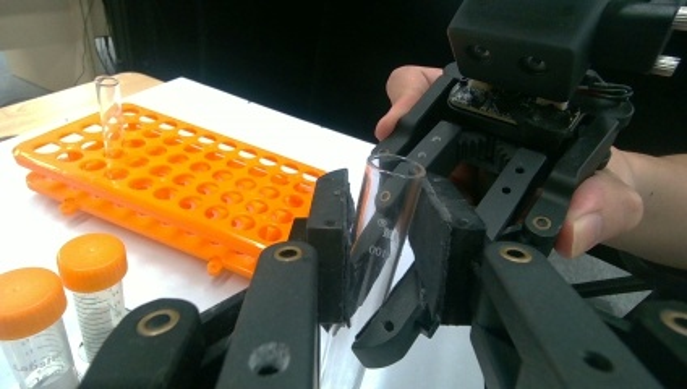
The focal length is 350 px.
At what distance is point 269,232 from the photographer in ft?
0.883

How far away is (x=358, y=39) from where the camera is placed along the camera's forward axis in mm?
1004

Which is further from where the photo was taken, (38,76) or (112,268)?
(38,76)

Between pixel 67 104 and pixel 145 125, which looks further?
pixel 67 104

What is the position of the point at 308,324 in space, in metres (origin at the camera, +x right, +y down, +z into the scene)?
(-0.005, 0.020, 0.054)

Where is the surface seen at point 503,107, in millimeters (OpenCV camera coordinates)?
(59, -32, 128)

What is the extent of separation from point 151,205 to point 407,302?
235 mm

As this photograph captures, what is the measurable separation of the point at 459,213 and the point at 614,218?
0.079m

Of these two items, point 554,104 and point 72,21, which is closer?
point 554,104

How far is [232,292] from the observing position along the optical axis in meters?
0.271

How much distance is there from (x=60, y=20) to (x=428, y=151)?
1854 millimetres

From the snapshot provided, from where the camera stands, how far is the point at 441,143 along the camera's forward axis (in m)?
0.134

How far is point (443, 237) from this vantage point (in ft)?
0.251

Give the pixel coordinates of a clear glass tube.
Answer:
(381, 235)

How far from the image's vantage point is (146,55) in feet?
4.179

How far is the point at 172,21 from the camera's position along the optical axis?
4.165ft

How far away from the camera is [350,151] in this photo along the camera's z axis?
483mm

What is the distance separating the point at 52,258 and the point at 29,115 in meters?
0.279
